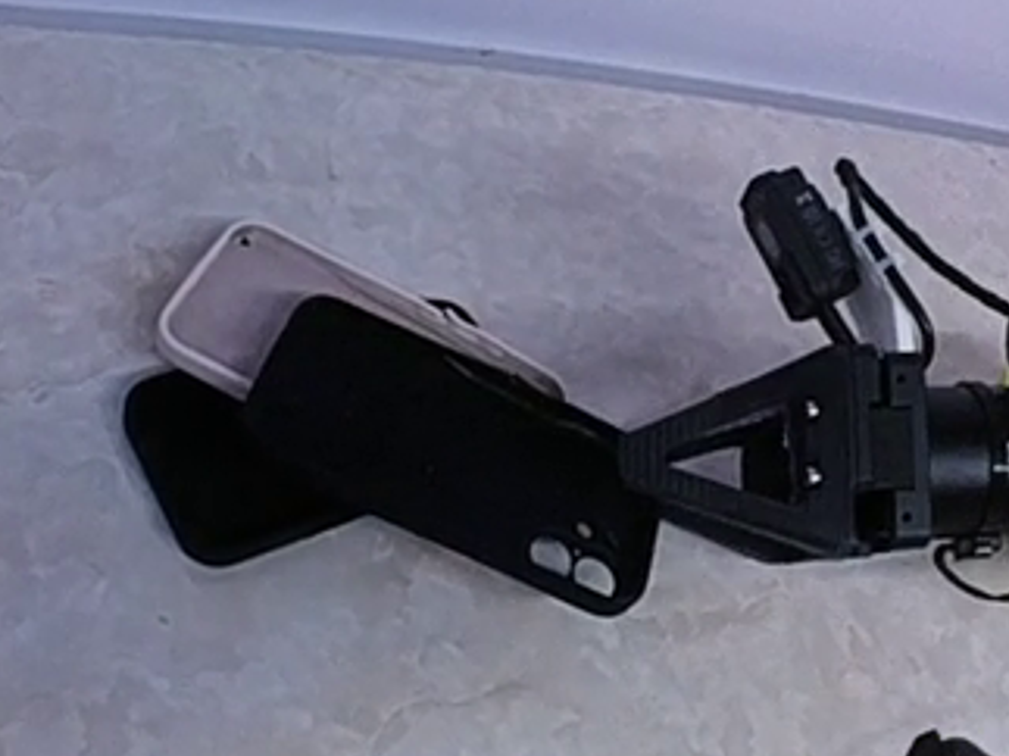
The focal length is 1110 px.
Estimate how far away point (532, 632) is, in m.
0.38
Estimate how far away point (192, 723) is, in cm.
32.1
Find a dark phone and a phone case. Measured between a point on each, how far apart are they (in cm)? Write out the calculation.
Dark phone: at (238, 504), depth ≈ 37.1 cm
Phone case: at (238, 295), depth ≈ 41.9 cm
Gap across the image ≈ 7.2 cm
Depth gap = 41.9 - 37.1 = 4.8 cm
Total distance = sqrt(gap across the image^2 + depth gap^2) = sqrt(7.2^2 + 4.8^2) = 8.7 cm
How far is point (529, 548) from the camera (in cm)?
36.8
